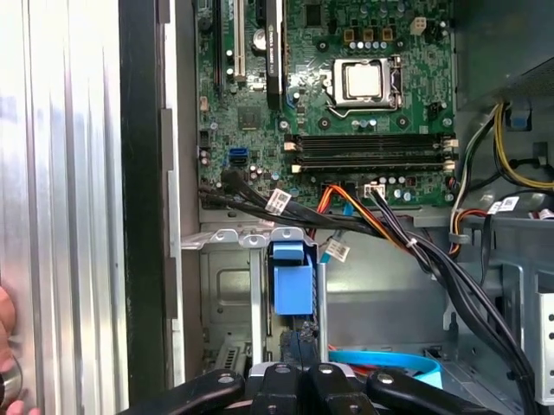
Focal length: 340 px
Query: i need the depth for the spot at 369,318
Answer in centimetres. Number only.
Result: 34.6
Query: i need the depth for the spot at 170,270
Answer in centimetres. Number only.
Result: 17.4
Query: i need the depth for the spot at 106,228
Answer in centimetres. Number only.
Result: 34.1
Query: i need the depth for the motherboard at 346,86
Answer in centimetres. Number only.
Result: 32.4
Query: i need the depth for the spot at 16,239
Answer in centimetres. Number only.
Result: 34.1
